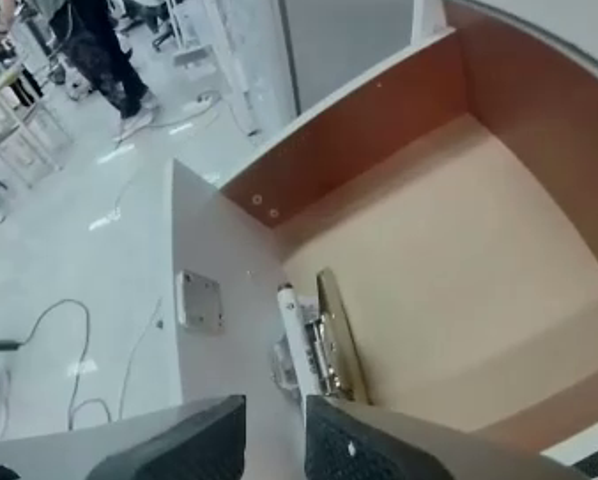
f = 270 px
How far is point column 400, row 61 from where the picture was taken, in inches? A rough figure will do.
Point column 400, row 61 sits about 8 inches away.

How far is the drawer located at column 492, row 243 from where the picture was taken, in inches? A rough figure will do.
The drawer located at column 492, row 243 sits about 8 inches away.

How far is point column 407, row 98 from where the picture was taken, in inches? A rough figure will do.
Point column 407, row 98 sits about 9 inches away.

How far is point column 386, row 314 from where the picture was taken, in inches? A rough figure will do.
Point column 386, row 314 sits about 9 inches away.

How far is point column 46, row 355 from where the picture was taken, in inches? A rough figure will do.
Point column 46, row 355 sits about 27 inches away.

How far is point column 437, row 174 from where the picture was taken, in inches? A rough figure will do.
Point column 437, row 174 sits about 10 inches away.

